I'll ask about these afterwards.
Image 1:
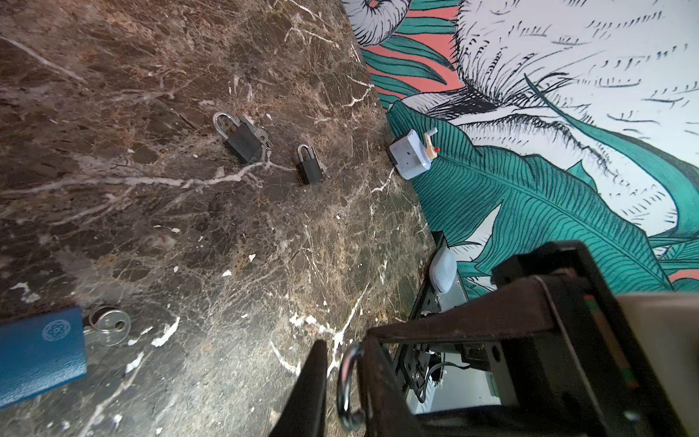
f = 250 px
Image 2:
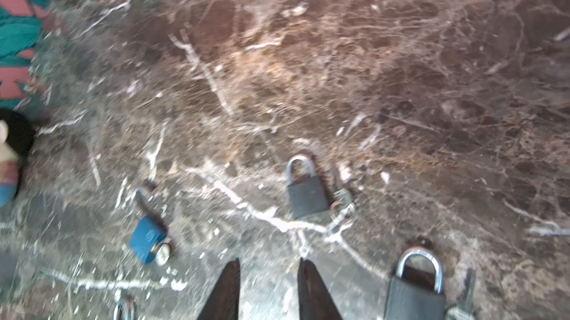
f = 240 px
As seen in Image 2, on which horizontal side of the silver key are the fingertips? left
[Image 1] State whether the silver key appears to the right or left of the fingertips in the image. left
